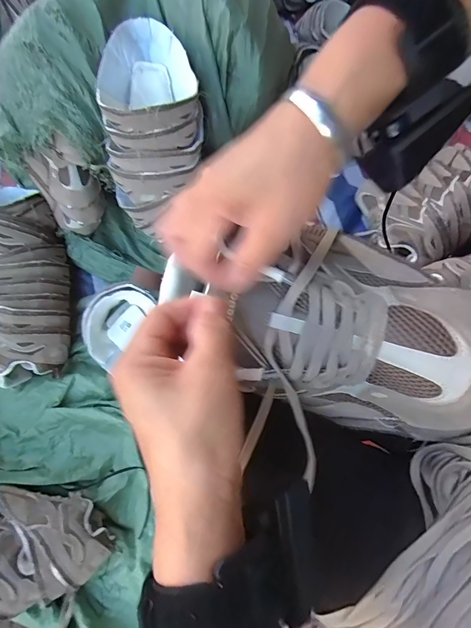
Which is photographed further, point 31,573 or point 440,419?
point 31,573

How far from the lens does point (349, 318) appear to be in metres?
0.246

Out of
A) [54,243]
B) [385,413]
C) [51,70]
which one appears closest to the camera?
[385,413]

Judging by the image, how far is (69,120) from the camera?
658mm

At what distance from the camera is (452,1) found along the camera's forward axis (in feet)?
0.527

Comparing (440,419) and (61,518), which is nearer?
(440,419)

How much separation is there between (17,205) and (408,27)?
809 millimetres

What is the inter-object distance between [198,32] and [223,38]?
2.15 inches

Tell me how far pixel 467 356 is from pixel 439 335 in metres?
0.020

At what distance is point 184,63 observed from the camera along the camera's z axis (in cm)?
66.6

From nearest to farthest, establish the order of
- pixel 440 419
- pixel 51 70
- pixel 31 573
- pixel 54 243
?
pixel 440 419, pixel 31 573, pixel 51 70, pixel 54 243

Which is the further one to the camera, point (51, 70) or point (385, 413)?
point (51, 70)

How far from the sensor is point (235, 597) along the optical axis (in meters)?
0.147

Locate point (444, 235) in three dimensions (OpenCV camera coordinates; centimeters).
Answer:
(41.0, -15.3, 69.3)

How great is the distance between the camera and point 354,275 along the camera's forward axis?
0.847 ft

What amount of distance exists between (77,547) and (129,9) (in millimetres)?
1015

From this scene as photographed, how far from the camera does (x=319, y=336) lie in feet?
0.824

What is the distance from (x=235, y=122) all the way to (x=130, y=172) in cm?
27.3

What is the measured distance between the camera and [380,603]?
239 millimetres

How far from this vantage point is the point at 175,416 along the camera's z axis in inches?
6.60

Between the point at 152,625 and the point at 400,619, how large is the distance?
0.605 ft

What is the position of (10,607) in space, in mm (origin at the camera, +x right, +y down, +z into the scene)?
(-346, 452, 544)

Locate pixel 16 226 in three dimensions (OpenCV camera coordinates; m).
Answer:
(-0.459, -0.183, 0.741)
